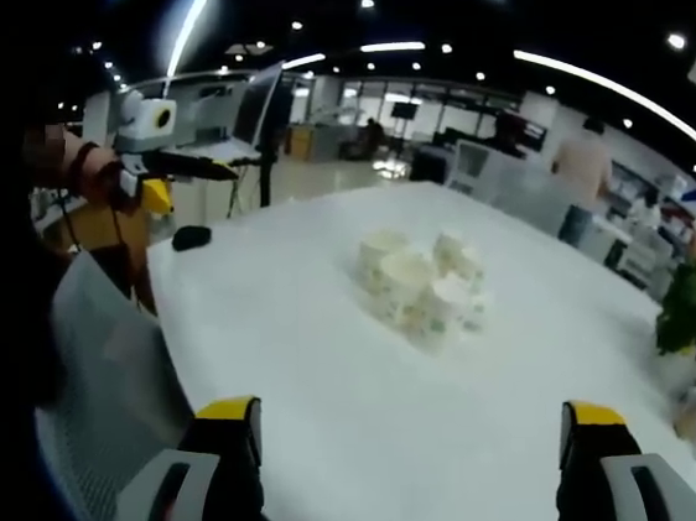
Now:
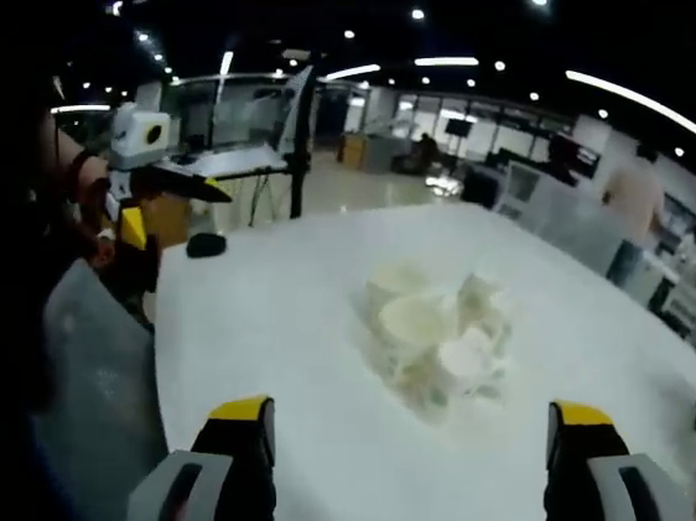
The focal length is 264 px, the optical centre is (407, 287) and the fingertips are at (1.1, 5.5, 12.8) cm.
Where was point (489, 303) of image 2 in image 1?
[462, 254]
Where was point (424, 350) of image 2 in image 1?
[419, 292]
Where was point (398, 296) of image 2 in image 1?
[387, 253]
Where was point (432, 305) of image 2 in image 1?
[417, 258]
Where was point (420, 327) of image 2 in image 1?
[413, 273]
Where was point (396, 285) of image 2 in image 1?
[384, 245]
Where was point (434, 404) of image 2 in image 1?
[433, 332]
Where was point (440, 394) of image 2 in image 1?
[438, 323]
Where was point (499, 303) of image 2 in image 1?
[470, 255]
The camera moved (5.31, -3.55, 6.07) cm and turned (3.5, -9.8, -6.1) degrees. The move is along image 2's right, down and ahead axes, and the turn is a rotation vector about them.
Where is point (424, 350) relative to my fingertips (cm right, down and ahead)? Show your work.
Match in image 1: (419, 292)
Lens distortion: small
Without the rotation = (419, 292) rotated by (-3.5, 9.8, 6.1) degrees = (464, 312)
Disparity in x = 464 - 424 = 40 px
Pixels from centre = 464 - 407 = 57 px
Depth = (focal length * move right - pixels from centre * move ahead) / disparity = (264 * 5.31 - 57 * 6.07) / 40 = (1401.84 - 345.99) / 40 = 1055.85 / 40 = 26.4 cm
Right of the camera = (x - centre x) * depth / focal length = (424 - 407) * 26.4 / 264 = 1.7 cm
Down from the camera = (y - centre y) * depth / focal length = (350 - 287) * 26.4 / 264 = 6.3 cm
Offset = (right, down, depth) - fingertips = (1.7, 6.3, 26.4) - (1.1, 5.5, 12.8) = (0.6, 0.8, 13.6) cm
Between the fingers? no
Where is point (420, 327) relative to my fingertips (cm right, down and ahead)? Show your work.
Match in image 1: (413, 273)
Lens distortion: small
Without the rotation = (413, 273) rotated by (-3.5, 9.8, 6.1) degrees = (459, 292)
Disparity in x = 459 - 420 = 39 px
Pixels from centre = 459 - 407 = 52 px
Depth = (focal length * move right - pixels from centre * move ahead) / disparity = (264 * 5.31 - 52 * 6.07) / 39 = (1401.84 - 315.64) / 39 = 1086.2 / 39 = 27.9 cm
Right of the camera = (x - centre x) * depth / focal length = (420 - 407) * 27.9 / 264 = 1.4 cm
Down from the camera = (y - centre y) * depth / focal length = (327 - 287) * 27.9 / 264 = 4.2 cm
Offset = (right, down, depth) - fingertips = (1.4, 4.2, 27.9) - (1.1, 5.5, 12.8) = (0.3, -1.3, 15.1) cm
Between the fingers? no
